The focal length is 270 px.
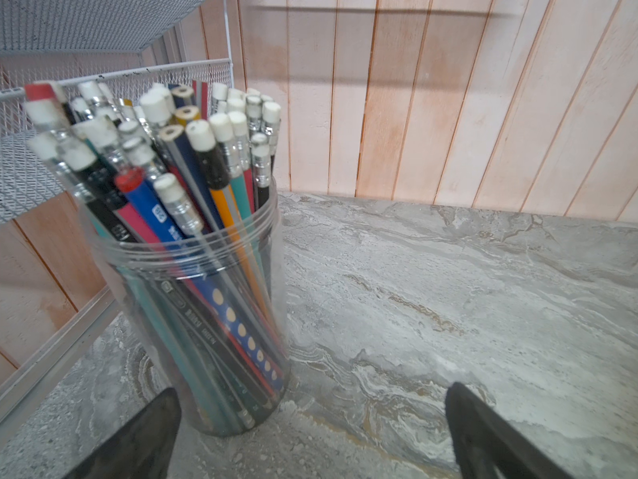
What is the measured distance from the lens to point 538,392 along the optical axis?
8.11 inches

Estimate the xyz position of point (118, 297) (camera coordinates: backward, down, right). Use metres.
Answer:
(-0.118, 0.024, -0.090)

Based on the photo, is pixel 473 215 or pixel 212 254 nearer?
pixel 212 254

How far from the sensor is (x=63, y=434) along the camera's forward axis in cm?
17.4

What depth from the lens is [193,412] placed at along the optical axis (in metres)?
0.167

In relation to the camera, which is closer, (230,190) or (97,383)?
(230,190)

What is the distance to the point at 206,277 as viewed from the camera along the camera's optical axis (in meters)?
0.110

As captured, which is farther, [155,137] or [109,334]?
[109,334]

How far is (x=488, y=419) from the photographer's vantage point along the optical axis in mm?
75

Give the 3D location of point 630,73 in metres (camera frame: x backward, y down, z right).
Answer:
(-0.360, -0.199, 0.400)

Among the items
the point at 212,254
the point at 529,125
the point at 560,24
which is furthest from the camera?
the point at 529,125

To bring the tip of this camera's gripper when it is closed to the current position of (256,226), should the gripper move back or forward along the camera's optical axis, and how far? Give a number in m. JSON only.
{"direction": "forward", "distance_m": 0.023}

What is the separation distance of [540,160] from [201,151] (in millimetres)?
515

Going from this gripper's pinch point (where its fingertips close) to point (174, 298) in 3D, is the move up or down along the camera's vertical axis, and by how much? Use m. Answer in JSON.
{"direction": "up", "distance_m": 0.029}

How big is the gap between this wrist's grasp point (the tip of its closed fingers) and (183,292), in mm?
66

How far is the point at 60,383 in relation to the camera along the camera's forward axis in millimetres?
200

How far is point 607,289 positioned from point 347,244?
0.285 meters

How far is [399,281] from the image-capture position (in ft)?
0.972

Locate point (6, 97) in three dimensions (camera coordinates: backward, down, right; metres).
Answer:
(-0.115, -0.058, -0.136)

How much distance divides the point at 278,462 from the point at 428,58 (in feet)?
1.501

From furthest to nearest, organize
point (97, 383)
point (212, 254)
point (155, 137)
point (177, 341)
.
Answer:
point (97, 383)
point (177, 341)
point (212, 254)
point (155, 137)

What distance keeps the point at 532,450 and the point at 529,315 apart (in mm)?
253

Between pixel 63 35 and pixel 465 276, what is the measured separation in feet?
1.456

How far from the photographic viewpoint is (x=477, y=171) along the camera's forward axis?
0.444 m

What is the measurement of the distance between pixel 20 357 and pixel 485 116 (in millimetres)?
623

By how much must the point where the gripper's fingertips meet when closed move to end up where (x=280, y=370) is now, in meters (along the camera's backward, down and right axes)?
(-0.092, 0.033, -0.025)

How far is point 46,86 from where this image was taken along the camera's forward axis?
0.083 meters
